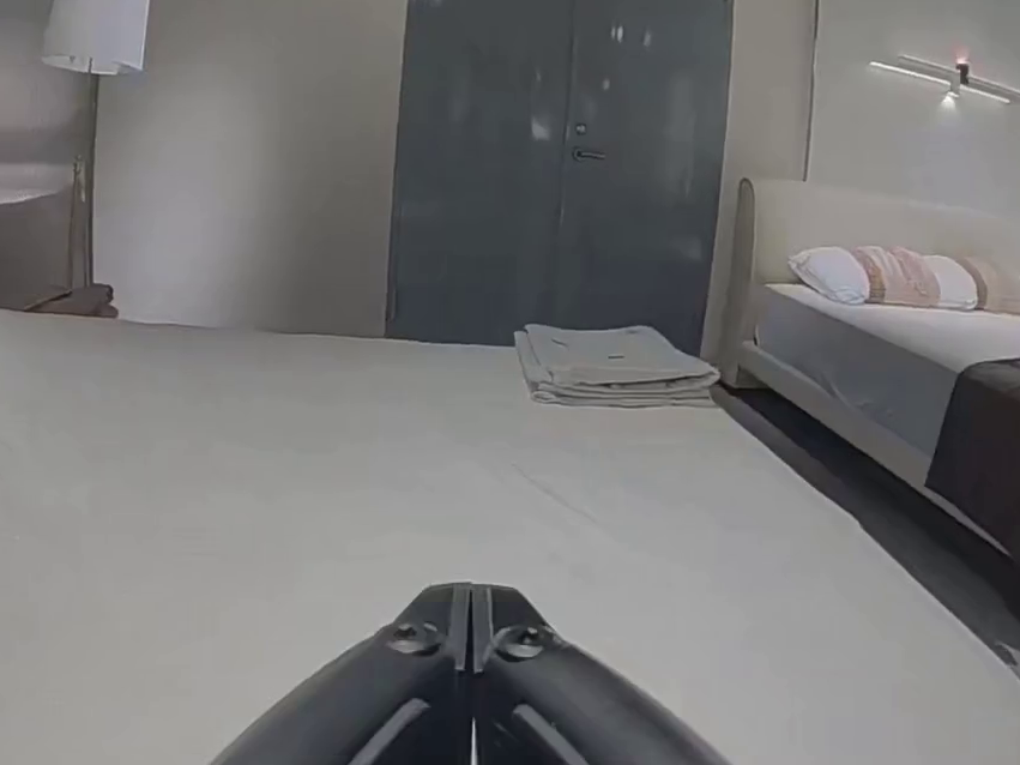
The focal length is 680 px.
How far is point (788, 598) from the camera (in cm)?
53.1
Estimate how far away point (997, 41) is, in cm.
289.2
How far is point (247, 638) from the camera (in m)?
0.437
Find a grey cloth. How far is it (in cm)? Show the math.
Location: (613, 368)
Opposite edges: (521, 365), (712, 367)
Size in the image = sqrt((712 - 521)**2 + (367 - 365)**2) = 191 px
True size ~ 31.5 cm
Depth = focal length * true size / size in the image = 680 * 31.5 / 191 = 112.1 cm
